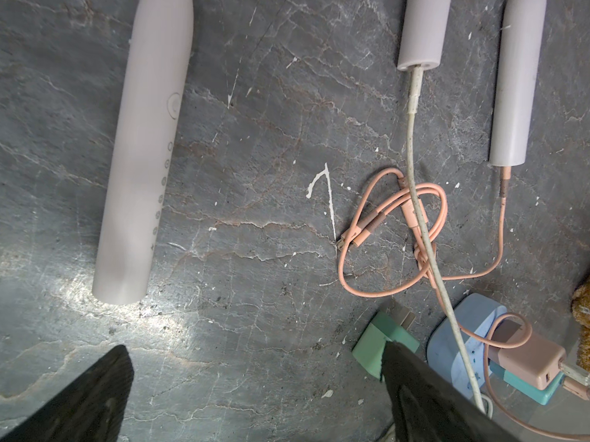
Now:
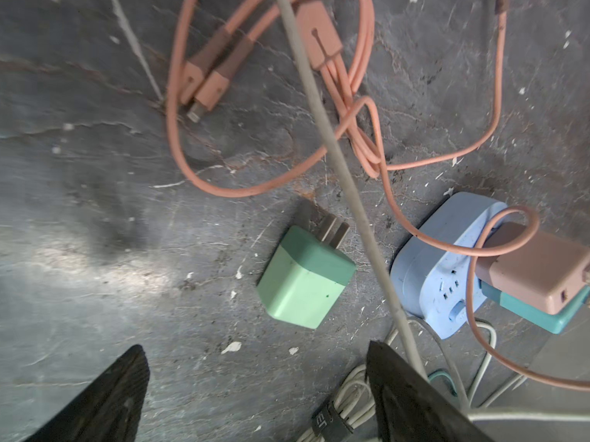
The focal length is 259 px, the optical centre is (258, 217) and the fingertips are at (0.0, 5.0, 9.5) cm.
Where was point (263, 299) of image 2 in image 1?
[354, 360]
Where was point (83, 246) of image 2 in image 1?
[279, 318]
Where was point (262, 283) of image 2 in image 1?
[356, 348]
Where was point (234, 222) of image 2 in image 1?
[349, 307]
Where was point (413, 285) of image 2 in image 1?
[447, 359]
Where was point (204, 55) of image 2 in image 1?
[364, 222]
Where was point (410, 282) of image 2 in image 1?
[445, 356]
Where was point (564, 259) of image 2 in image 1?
[546, 353]
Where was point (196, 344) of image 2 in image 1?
[310, 389]
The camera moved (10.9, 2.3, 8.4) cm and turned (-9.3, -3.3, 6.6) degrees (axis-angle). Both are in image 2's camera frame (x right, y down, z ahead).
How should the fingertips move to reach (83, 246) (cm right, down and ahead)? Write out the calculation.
Match in image 1: (279, 318)
Lens distortion: small
Corrected for the turn = (279, 318) rotated by (9.3, 3.3, -6.6) degrees = (301, 269)
Disparity in x = 301 − 83 = 218 px
Pixels from centre = 301 − 258 = 43 px
Depth = (focal length × move right − pixels from centre × move ahead) ÷ disparity = (259 × 10.9 − 43 × 8.4) ÷ 218 = (2823.1 − 361.2) ÷ 218 = 2461.9 ÷ 218 = 11.3 cm
Right of the camera = (x − centre x) × depth ÷ focal length = (83 − 258) × 11.3 ÷ 259 = -7.6 cm
Down from the camera = (y − centre y) × depth ÷ focal length = (246 − 217) × 11.3 ÷ 259 = 1.3 cm
From the fingertips = (right, down, depth) − fingertips = (-7.6, 1.3, 11.3) − (0.0, 5.0, 9.5) = (-7.6, -3.7, 1.8) cm
Would the fingertips close on that exact spot? no
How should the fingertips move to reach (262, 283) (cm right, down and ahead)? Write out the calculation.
Match in image 1: (356, 348)
Lens distortion: small
Corrected for the turn = (356, 348) rotated by (9.3, 3.3, -6.6) degrees = (378, 289)
Disparity in x = 378 − 262 = 116 px
Pixels from centre = 378 − 258 = 120 px
Depth = (focal length × move right − pixels from centre × move ahead) ÷ disparity = (259 × 10.9 − 120 × 8.4) ÷ 116 = (2823.1 − 1008) ÷ 116 = 1815.1 ÷ 116 = 15.6 cm
Right of the camera ≈ 0.2 cm
Down from the camera ≈ 3.7 cm
From the fingertips = (right, down, depth) − fingertips = (0.2, 3.7, 15.6) − (0.0, 5.0, 9.5) = (0.2, -1.3, 6.1) cm
Would the fingertips close on that exact spot? no
